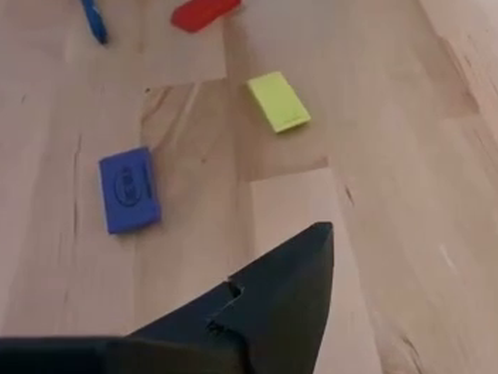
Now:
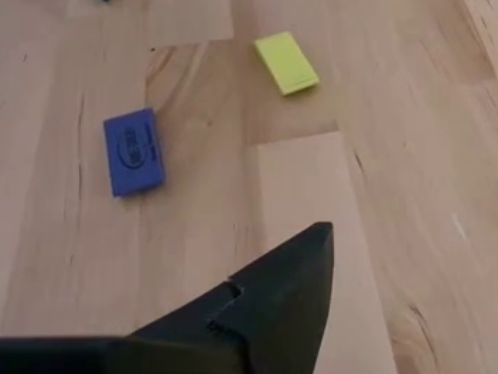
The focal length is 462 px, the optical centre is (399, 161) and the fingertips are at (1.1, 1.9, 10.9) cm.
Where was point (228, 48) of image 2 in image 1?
[222, 88]
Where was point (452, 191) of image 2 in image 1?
[440, 223]
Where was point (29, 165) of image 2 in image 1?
[25, 203]
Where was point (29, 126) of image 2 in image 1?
[25, 166]
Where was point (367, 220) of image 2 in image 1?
[358, 253]
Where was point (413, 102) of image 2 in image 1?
[401, 138]
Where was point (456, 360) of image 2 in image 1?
out of view
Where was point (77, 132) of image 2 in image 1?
[73, 171]
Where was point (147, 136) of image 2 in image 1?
[143, 174]
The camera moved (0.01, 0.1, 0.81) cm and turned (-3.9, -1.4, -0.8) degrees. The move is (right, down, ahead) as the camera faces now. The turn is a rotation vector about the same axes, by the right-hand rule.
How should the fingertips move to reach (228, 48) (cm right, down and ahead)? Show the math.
Same point in image 1: (222, 88)
Lens distortion: small
With the camera's turn undone = (222, 88) rotated by (3.9, 1.4, 0.8) degrees = (234, 54)
Shift in x = 234 - 228 = 6 px, too small to triangulate
Depth ≈ 25.7 cm
Right of the camera = (x - centre x) * depth / focal length = (228 - 399) * 25.7 / 462 = -9.5 cm
Down from the camera = (y - centre y) * depth / focal length = (48 - 161) * 25.7 / 462 = -6.3 cm
From the fingertips = (right, down, depth) - fingertips = (-9.5, -6.3, 25.7) - (1.1, 1.9, 10.9) = (-10.6, -8.2, 14.8) cm
Between the fingers? no
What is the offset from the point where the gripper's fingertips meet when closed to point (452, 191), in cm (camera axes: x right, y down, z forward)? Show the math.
Same point in image 1: (440, 223)
Lens distortion: small
With the camera's turn undone = (440, 223) rotated by (3.9, 1.4, 0.8) degrees = (450, 192)
Shift in x = 450 - 452 = -2 px, too small to triangulate
Depth ≈ 21.5 cm
Right of the camera = (x - centre x) * depth / focal length = (452 - 399) * 21.5 / 462 = 2.5 cm
Down from the camera = (y - centre y) * depth / focal length = (191 - 161) * 21.5 / 462 = 1.4 cm
From the fingertips = (right, down, depth) - fingertips = (2.5, 1.4, 21.5) - (1.1, 1.9, 10.9) = (1.4, -0.5, 10.6) cm
Between the fingers? no
